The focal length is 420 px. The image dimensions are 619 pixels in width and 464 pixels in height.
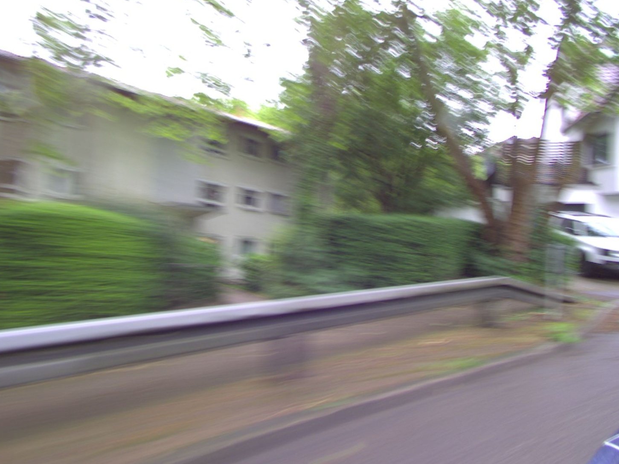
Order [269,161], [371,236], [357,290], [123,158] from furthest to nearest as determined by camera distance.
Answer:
[269,161] → [123,158] → [371,236] → [357,290]

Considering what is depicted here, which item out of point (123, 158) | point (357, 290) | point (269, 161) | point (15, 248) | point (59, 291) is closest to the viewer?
point (15, 248)

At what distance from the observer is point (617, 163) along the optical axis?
18276 mm

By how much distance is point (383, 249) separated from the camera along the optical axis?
8.79 metres

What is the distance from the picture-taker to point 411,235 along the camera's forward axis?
9.42m

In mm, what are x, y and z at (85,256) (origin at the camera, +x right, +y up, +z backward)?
(-2371, -254, -4329)

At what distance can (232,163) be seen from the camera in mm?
21621

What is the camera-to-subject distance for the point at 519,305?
8603 millimetres

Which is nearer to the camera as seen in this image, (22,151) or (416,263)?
(22,151)

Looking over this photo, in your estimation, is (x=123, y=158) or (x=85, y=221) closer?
(x=85, y=221)

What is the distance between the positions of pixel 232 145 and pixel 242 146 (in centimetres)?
65

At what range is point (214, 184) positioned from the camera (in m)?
21.0

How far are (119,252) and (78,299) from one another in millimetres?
682

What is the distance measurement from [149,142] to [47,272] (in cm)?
1471

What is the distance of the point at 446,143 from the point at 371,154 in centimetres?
674

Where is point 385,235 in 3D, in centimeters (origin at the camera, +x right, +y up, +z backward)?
(157, -7, -891)

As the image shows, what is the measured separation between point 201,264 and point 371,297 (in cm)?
376

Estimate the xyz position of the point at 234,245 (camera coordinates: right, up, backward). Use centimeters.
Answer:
(-389, -64, -2164)

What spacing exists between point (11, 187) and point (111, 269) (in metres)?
2.06

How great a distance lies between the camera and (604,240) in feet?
46.6

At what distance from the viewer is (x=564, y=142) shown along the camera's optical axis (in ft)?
62.8

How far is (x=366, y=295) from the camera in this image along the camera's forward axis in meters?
8.69

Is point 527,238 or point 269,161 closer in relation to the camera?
point 527,238
